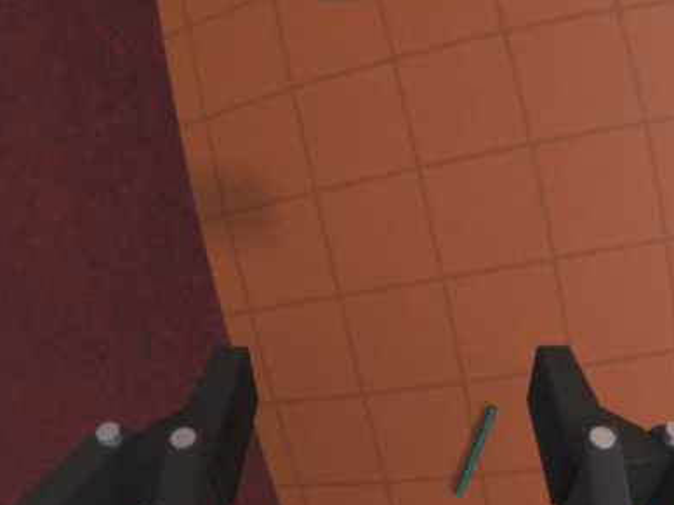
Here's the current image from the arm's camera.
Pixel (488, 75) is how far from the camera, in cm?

The estimated depth of pixel (488, 75) from the camera is 20.7 cm.

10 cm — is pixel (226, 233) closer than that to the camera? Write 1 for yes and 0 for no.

0

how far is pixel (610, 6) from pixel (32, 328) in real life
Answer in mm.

The actual distance between pixel (32, 328) and pixel (610, 6) is close to 1742 mm.

